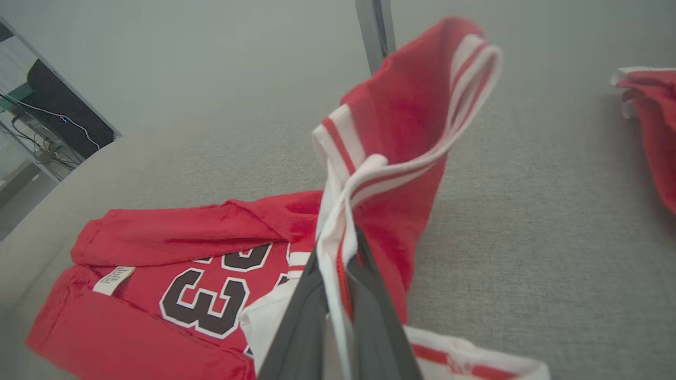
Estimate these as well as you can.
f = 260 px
How far is point (x=426, y=287) from where the picture was taken?
15.8 centimetres
Could you check which is nearer to the camera, point (x=606, y=333) or point (x=150, y=230)?
Point (x=606, y=333)
the depth at point (x=520, y=122)?
21.8 centimetres
Calculate the distance from point (x=573, y=104) to point (x=599, y=101).
2.0 centimetres
Point (x=599, y=101) is how far from the camera?
20.9 centimetres
